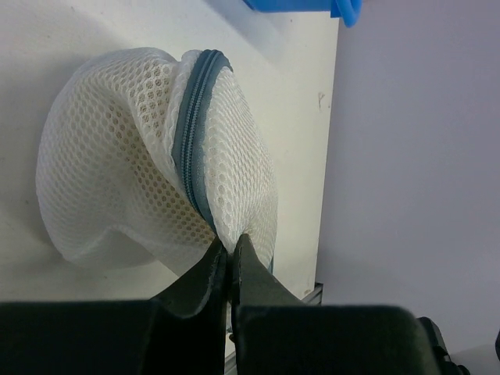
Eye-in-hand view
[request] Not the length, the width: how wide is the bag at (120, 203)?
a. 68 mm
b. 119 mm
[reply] b.
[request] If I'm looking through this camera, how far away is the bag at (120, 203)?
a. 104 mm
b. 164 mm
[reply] b.
